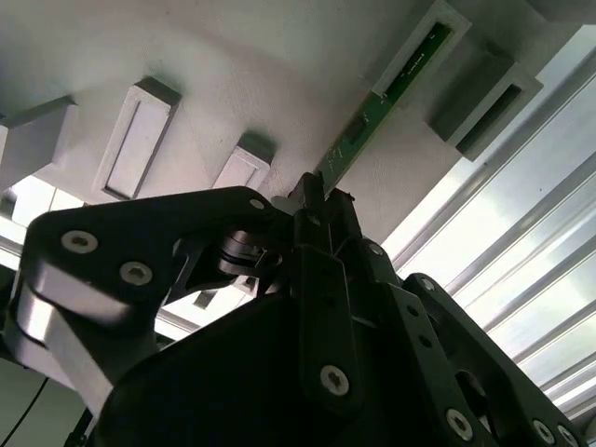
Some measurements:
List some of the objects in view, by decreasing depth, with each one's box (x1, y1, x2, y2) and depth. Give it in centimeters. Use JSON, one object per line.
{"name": "gray rectangular block", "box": [212, 132, 274, 190], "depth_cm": 16.2}
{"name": "gray rectangular block", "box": [95, 77, 181, 199], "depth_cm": 15.1}
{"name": "gray rectangular block", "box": [0, 97, 76, 191], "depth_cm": 14.6}
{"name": "gray rectangular block", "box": [428, 50, 542, 160], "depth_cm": 13.7}
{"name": "gray rectangular block", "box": [372, 0, 471, 96], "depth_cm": 12.2}

